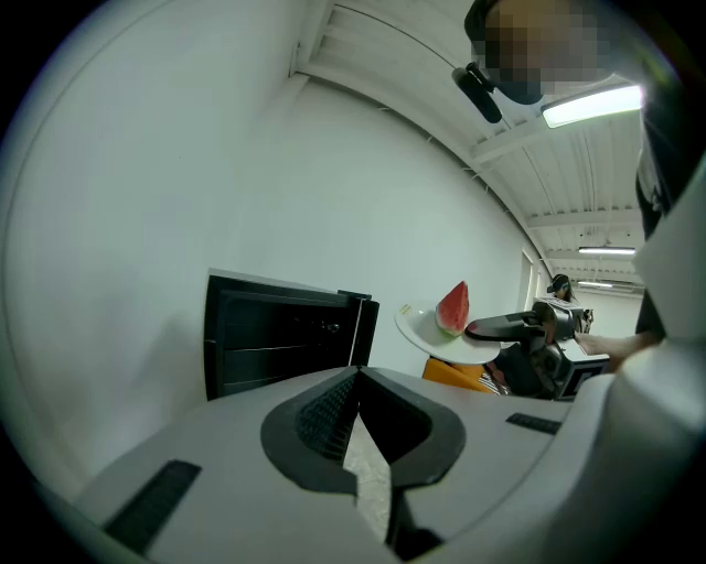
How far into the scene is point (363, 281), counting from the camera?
126 centimeters
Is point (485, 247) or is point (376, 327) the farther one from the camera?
point (485, 247)
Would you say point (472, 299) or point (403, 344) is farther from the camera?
point (472, 299)
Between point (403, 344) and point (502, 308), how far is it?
201 centimeters
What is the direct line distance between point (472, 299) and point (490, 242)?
90 centimeters
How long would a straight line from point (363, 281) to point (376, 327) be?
40 centimeters
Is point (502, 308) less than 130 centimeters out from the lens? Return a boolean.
false
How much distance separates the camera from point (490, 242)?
191 centimeters
